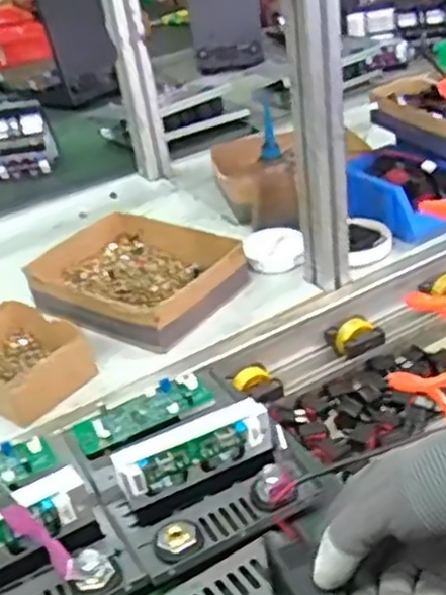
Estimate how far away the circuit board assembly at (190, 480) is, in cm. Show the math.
Edges: (116, 529), (286, 432)
True size ≈ 16.3 cm
Size in pixels = √((286 − 116)² + (529 − 432)²) = 196 px
Focal length ≈ 740 px
Depth = focal length × true size ÷ size in pixels = 740 × 16.3 ÷ 196 = 61.5 cm
